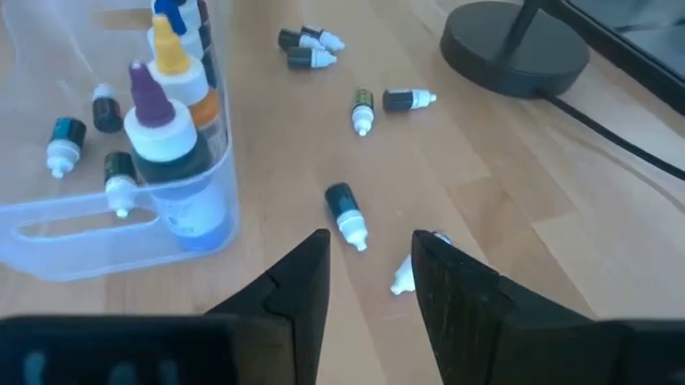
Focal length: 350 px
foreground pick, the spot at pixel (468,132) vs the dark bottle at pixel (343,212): dark bottle at pixel (343,212)
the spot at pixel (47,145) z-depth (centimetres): 26.4
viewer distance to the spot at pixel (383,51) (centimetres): 38.0
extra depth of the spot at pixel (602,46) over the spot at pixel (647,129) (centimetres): 8.3
